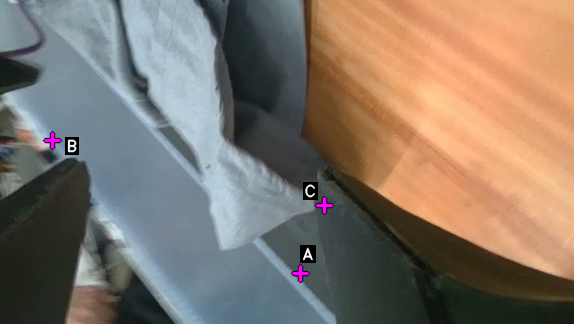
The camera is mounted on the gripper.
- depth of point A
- The camera is 43.8 centimetres from point A.
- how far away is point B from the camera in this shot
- The depth is 86.7 centimetres.
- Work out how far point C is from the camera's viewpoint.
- The camera is 14.1 centimetres from point C.
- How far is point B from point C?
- Estimated: 82.6 centimetres.
